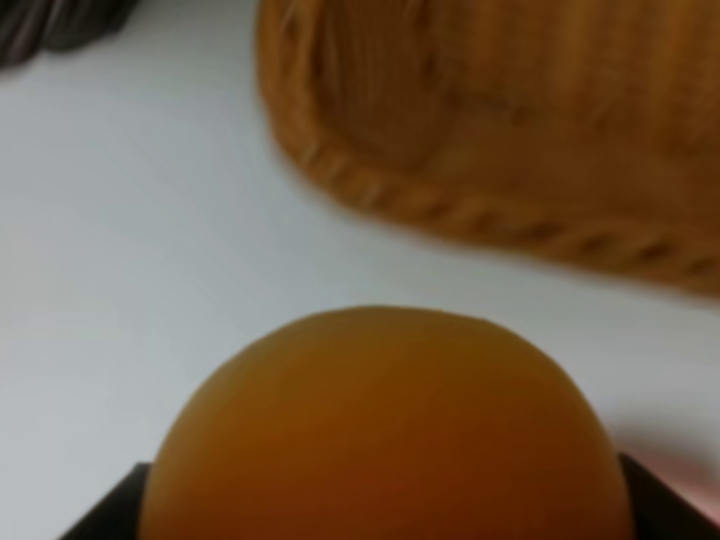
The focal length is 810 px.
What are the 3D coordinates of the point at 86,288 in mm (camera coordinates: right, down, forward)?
(-90, 6, 268)

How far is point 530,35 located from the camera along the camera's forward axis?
0.828ft

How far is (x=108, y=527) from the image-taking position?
0.11m

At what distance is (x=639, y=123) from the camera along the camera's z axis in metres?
0.25

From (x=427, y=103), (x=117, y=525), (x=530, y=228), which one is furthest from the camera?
(x=427, y=103)

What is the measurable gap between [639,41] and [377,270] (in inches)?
4.20

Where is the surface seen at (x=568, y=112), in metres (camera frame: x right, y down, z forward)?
(0.064, -0.048, 0.253)

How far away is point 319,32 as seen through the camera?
0.686ft

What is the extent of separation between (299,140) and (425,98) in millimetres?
58

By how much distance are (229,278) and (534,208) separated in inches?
4.32

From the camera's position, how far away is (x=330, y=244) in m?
0.27

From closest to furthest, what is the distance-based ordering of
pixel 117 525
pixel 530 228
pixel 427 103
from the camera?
1. pixel 117 525
2. pixel 530 228
3. pixel 427 103

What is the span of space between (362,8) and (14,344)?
0.16m

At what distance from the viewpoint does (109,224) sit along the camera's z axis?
0.878ft

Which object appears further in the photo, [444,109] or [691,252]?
[444,109]

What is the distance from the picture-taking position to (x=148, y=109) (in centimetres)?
26.6

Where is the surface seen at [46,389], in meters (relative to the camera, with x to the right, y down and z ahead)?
(-0.104, 0.040, 0.269)

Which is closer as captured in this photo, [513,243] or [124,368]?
[513,243]

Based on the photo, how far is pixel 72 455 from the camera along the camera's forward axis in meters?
0.27

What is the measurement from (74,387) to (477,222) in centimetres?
15.0

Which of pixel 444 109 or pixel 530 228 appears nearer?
pixel 530 228

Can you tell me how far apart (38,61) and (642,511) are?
0.23 meters

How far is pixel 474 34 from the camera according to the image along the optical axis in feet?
0.83
